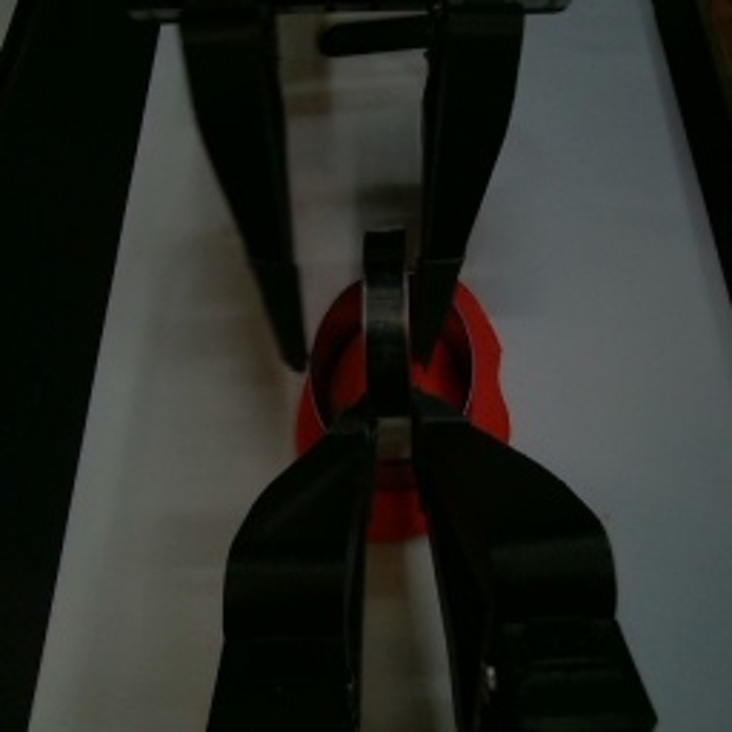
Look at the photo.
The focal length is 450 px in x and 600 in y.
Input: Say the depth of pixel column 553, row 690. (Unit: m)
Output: It's roughly 0.065 meters from the lens.
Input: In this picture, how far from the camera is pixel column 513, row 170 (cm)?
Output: Approximately 22.2 centimeters.
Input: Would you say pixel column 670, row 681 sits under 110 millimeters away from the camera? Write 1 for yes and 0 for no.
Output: 0
